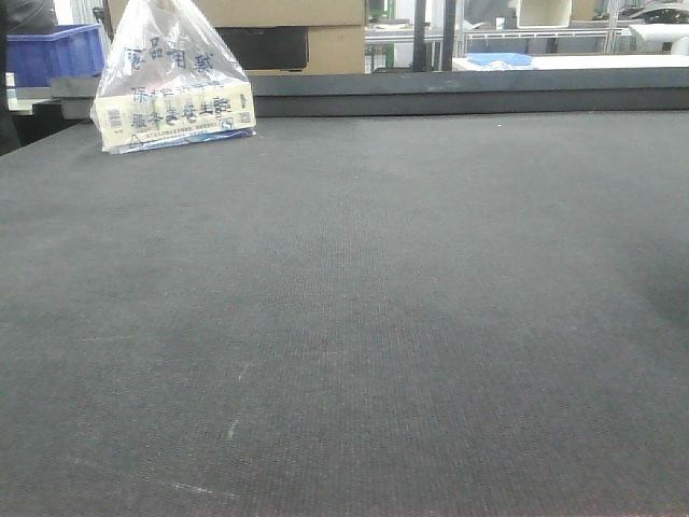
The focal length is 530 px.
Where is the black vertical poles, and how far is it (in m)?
(419, 29), 2.049 m
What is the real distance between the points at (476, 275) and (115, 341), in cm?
26.3
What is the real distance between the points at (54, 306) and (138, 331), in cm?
8.2
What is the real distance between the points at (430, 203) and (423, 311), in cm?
23.5
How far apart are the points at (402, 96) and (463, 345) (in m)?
0.781
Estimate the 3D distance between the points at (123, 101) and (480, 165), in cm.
52.7
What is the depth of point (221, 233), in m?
0.506
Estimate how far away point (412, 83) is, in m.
1.007
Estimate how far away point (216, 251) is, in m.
0.460
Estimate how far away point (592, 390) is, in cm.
28.4
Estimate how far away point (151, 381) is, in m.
0.299
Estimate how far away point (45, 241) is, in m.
0.497
